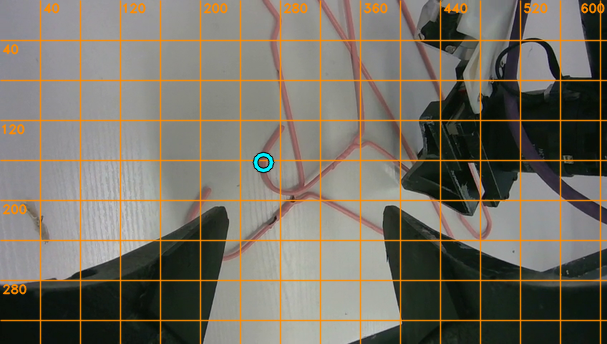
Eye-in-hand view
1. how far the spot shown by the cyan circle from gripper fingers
Something like 12.5 cm.
